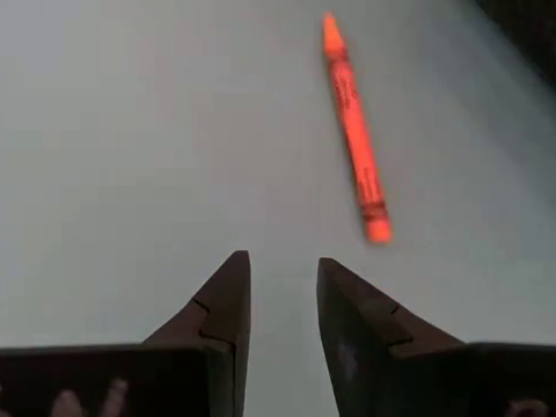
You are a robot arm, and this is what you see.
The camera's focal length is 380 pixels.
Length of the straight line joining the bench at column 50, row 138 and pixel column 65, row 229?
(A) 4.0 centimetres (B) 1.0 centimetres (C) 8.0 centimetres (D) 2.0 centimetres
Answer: A
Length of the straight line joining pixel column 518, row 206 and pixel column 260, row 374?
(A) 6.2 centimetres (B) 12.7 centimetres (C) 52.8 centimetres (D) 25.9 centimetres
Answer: B
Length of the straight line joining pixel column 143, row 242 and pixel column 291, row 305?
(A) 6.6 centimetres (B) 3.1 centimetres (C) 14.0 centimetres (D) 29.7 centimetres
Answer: A
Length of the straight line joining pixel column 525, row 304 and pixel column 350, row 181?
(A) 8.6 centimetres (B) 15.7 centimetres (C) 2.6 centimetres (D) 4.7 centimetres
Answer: A
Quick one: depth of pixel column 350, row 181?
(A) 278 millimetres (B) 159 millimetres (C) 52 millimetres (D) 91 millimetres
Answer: B
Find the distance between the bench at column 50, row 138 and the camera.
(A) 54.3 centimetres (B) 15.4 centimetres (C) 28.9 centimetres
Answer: B
